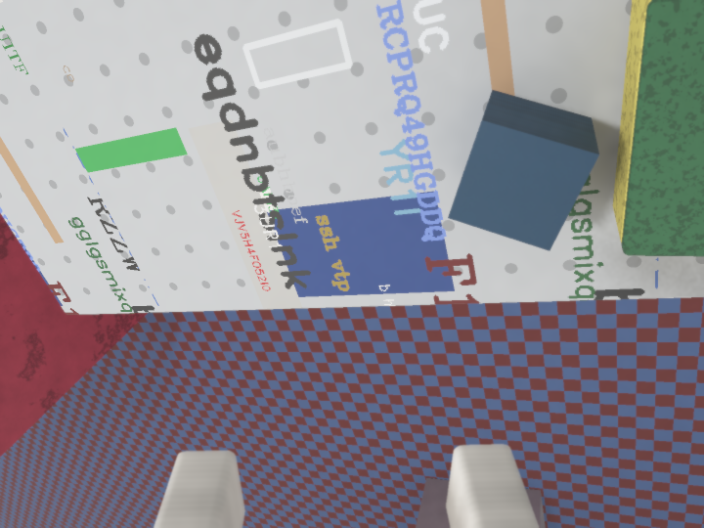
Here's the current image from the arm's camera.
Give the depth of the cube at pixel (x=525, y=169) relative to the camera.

That's 19 centimetres.

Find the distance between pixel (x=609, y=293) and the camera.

Roughly 25 centimetres from the viewpoint.

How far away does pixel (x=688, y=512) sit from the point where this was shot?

About 156 centimetres.

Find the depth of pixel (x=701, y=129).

Somewhere near 16 centimetres.

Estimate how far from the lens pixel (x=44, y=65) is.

Around 28 centimetres.

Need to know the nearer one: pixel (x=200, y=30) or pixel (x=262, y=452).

Pixel (x=200, y=30) is closer.

